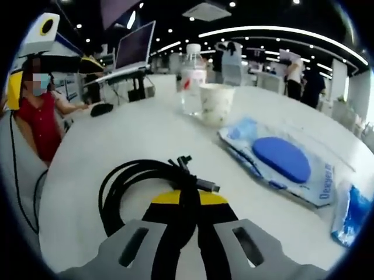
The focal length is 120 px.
The spot at pixel (255, 137) appears at a camera distance of 0.189 m.
Along the camera's viewing axis, the spot at pixel (176, 141) is 0.207 m out.
In this image, the depth of the spot at pixel (175, 152) is roughly 0.182 m.
In the depth comparison of the spot at pixel (241, 234) and the spot at pixel (143, 171), the closer one is the spot at pixel (241, 234).
